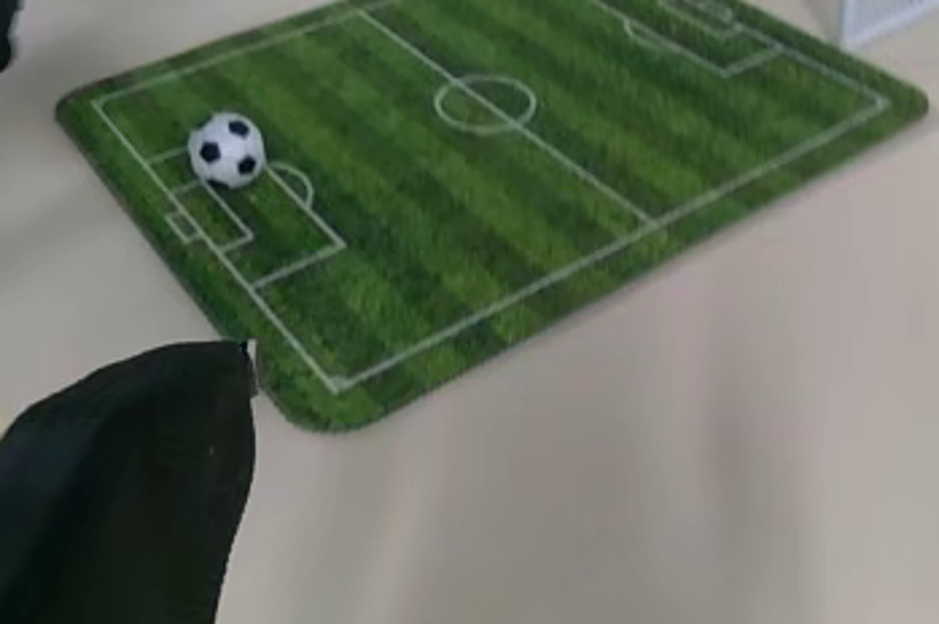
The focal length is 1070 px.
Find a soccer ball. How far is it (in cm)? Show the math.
Position in the image: (227, 151)
Edges: (189, 150), (262, 150)
Apparent size = 262 − 189 = 73 px
Actual size ≈ 2.1 cm
Depth = focal length × actual size / apparent size = 1070 × 2.1 / 73 = 30.8 cm
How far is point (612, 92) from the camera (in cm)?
36.6
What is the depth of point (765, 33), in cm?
39.4
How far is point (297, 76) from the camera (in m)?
0.38
